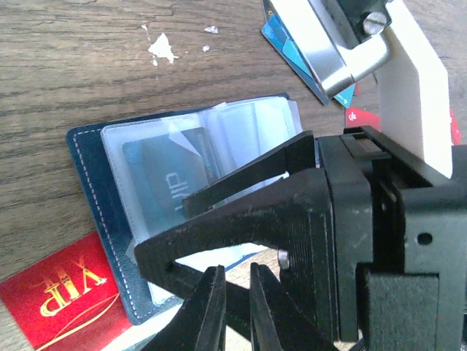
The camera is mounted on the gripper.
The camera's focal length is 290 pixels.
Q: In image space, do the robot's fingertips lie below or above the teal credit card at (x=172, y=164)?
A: below
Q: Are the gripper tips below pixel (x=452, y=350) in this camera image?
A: no
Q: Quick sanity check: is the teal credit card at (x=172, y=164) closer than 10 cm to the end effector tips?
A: yes
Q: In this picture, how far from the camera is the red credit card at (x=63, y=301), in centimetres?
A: 13.6 cm
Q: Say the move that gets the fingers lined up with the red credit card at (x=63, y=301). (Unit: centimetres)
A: left: 8.4 cm, down: 3.9 cm
